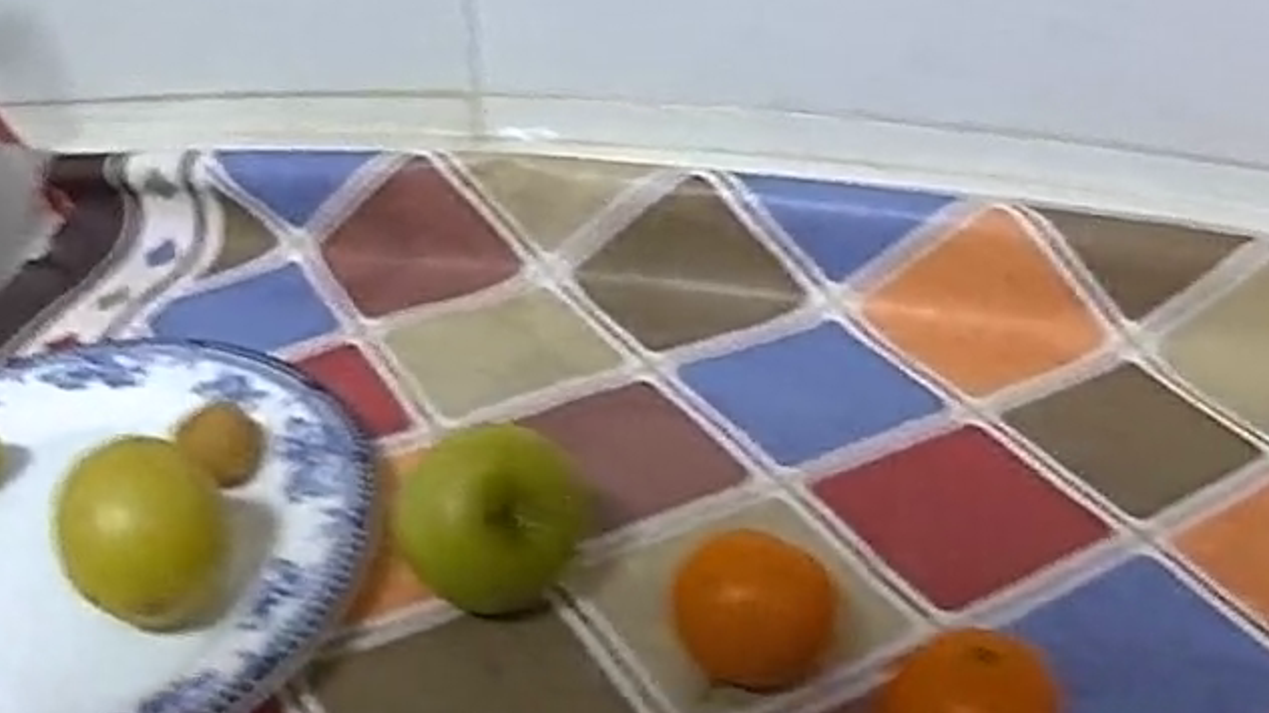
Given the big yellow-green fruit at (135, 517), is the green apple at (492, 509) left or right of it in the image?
Right
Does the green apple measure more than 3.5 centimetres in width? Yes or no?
Yes
